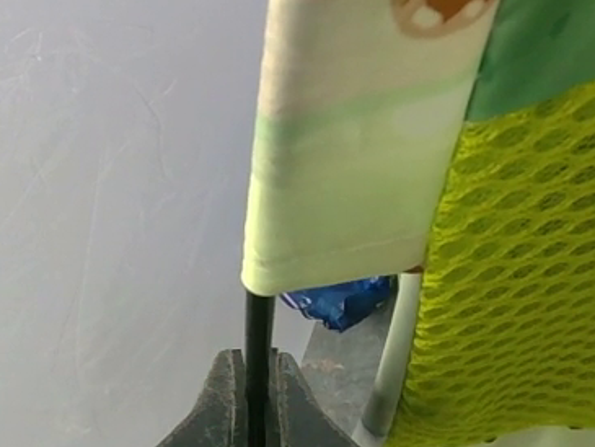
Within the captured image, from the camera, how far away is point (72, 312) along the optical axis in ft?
2.03

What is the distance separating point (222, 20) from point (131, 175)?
16.1 centimetres

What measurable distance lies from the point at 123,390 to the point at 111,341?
50 millimetres

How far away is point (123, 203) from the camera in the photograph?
0.63 meters

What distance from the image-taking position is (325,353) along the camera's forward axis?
0.61 meters

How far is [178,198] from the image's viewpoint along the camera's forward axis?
646mm

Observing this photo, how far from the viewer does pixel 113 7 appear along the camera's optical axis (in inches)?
23.82

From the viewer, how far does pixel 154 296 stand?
647mm

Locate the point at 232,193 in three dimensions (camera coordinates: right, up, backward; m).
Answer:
(-0.062, 0.027, -0.667)

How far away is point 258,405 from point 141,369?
56.5 cm

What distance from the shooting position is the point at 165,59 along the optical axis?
628 millimetres

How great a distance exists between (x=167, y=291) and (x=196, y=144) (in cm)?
13.8

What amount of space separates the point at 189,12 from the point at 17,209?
22.8 centimetres

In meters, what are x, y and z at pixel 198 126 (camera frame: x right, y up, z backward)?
(-0.091, 0.087, -0.646)

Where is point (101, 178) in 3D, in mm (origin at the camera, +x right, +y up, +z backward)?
(-172, 39, -616)

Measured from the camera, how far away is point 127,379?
2.118ft

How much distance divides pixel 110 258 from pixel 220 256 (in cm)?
10.5

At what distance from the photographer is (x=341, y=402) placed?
1.863ft
